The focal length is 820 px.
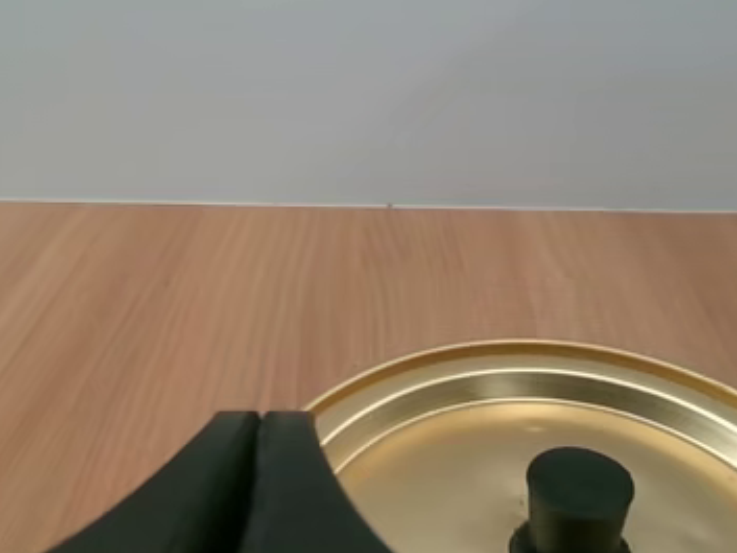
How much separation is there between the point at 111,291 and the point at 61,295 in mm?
26

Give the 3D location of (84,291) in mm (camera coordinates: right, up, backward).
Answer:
(-150, -8, -426)

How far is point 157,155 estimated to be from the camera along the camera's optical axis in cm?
49.0

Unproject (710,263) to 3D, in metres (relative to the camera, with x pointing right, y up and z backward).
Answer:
(0.186, 0.007, -0.444)

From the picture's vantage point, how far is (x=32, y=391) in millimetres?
358

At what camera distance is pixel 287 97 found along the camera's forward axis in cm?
46.6

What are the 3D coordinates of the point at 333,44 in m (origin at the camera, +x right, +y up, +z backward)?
(-0.020, 0.129, -0.447)

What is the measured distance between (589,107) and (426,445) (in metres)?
0.293

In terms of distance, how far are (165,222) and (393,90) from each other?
0.517 ft

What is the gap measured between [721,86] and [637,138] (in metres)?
0.052

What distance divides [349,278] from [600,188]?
0.167 m

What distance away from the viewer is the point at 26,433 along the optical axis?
1.103 ft

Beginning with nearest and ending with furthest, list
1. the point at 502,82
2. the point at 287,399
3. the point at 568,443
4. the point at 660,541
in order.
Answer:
the point at 660,541 < the point at 568,443 < the point at 287,399 < the point at 502,82

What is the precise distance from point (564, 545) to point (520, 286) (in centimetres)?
25.5

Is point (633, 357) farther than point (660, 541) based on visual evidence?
Yes

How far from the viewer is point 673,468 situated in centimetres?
22.0

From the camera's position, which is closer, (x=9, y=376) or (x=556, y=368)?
(x=556, y=368)

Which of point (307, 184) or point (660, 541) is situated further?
point (307, 184)

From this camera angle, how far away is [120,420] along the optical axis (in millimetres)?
342

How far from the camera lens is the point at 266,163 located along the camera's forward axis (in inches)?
19.28

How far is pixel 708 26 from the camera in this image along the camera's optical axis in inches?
16.97

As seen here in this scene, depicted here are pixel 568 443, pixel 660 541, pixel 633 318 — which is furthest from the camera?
pixel 633 318

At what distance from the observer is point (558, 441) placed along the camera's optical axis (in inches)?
8.99
